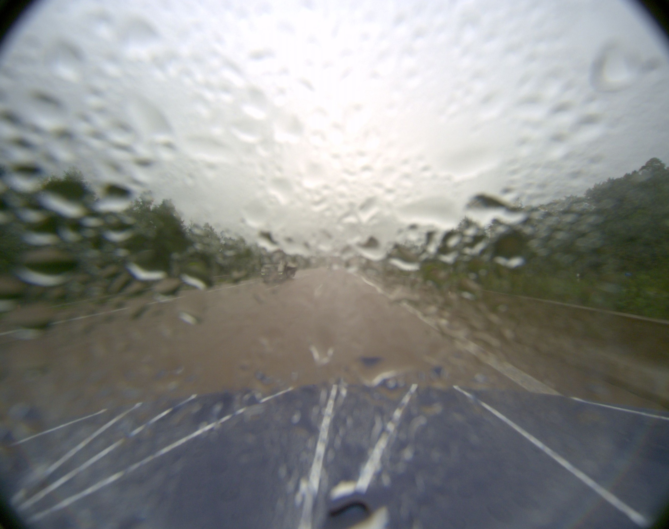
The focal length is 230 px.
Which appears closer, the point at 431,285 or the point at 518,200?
the point at 431,285

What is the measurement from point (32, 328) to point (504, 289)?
43.9 feet

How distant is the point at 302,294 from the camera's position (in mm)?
13672

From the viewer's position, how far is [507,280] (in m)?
5.99

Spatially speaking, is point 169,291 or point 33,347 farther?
point 169,291

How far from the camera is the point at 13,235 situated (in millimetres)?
16890

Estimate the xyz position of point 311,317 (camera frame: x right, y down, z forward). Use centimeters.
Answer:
(-76, 160, 753)

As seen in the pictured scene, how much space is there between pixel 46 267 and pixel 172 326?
81.5 ft

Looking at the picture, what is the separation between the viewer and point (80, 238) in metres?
27.9

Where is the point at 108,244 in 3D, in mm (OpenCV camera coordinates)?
(-24516, -2457, 25336)

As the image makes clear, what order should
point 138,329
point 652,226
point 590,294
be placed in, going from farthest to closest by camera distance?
point 652,226
point 138,329
point 590,294

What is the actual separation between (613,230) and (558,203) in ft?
88.1

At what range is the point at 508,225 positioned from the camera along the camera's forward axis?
73529 millimetres

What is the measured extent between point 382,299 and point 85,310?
13127 millimetres

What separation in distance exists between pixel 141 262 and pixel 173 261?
8480 mm

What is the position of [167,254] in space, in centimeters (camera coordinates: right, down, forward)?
(-2823, -208, 3932)

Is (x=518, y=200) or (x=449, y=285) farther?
(x=518, y=200)

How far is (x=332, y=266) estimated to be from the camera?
255 feet

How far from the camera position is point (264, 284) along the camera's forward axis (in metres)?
21.6

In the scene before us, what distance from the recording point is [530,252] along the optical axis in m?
59.1

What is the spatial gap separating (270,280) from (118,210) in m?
33.3

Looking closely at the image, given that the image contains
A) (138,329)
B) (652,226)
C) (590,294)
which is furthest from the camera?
(652,226)

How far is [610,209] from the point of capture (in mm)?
44015
